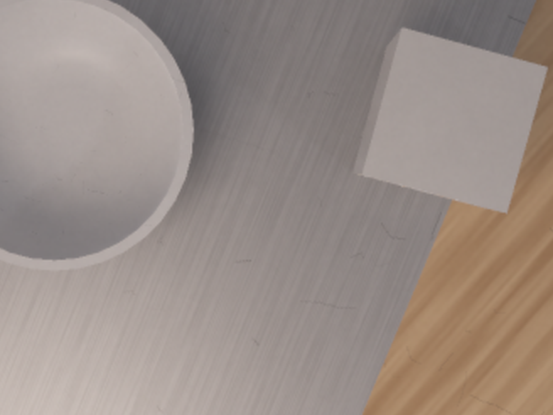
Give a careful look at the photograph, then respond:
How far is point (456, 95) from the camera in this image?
25.8cm

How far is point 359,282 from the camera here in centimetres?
30.2

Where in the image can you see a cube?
(450, 120)

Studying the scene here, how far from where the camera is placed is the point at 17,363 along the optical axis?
30.5 centimetres

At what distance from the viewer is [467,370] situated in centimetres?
30.3

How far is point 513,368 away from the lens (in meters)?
0.303

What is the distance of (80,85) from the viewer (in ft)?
0.973

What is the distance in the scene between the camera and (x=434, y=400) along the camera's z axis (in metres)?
0.304

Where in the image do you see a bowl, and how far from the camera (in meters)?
[51, 129], 0.297 meters
